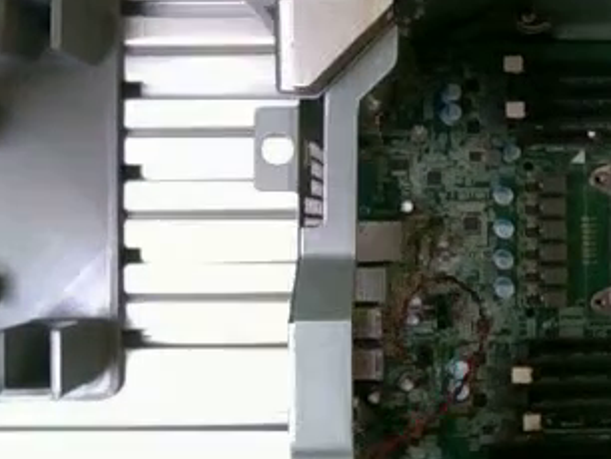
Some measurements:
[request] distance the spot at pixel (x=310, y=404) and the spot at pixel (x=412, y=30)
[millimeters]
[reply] 179 mm
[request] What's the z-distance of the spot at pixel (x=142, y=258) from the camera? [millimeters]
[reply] 392 mm
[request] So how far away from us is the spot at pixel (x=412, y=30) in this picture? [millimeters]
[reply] 325 mm
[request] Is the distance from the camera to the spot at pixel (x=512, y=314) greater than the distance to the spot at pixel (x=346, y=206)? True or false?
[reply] true
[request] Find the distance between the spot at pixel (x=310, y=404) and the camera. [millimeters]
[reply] 208 mm
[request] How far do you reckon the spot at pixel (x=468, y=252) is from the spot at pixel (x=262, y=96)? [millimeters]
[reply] 125 mm
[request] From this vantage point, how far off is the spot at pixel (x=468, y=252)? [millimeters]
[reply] 351 mm
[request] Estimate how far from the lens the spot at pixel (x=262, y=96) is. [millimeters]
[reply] 385 mm
